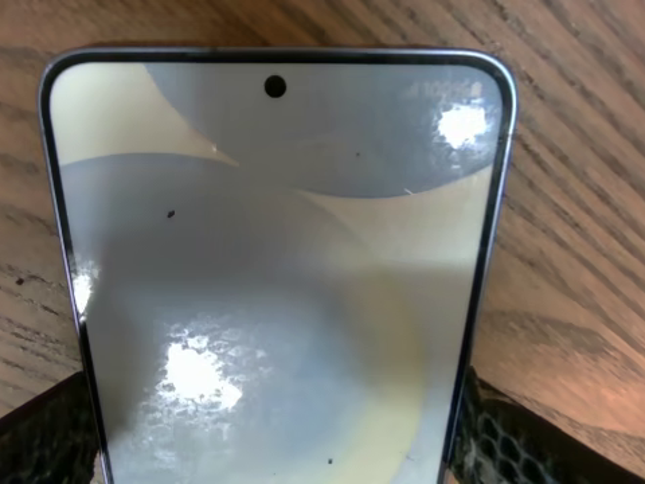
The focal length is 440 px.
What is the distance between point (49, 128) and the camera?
0.226 feet

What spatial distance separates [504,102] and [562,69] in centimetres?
1.6

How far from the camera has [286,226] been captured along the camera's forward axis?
0.077 meters

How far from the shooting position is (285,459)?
0.095 m

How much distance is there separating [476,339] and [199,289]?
0.061m

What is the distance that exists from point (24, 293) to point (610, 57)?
121 millimetres

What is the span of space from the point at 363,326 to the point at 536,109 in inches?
2.01

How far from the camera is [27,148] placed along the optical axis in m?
0.075

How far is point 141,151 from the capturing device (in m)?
0.070

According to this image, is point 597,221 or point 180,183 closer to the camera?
point 180,183

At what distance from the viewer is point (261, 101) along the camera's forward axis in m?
0.069

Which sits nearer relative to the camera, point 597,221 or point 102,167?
point 102,167

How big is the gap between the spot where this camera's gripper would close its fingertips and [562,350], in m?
0.064

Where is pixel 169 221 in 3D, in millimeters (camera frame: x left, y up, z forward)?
(27, 4, 74)

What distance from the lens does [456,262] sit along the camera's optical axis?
0.082 meters

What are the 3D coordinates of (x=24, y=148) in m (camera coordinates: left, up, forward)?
(0.055, 0.017, 0.075)

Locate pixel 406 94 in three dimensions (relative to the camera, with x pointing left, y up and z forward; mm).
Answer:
(-13, 24, 71)

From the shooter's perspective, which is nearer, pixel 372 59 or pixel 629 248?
pixel 372 59

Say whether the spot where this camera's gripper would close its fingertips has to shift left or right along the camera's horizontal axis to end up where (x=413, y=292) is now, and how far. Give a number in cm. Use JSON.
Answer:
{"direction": "right", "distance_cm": 2.6}

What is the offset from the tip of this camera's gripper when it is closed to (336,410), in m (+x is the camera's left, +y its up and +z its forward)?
(-0.012, -0.001, -0.003)

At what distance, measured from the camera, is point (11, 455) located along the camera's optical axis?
0.061 m

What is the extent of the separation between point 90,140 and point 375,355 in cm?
6.5

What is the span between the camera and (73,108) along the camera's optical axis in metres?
0.068

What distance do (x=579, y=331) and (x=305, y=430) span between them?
0.064m
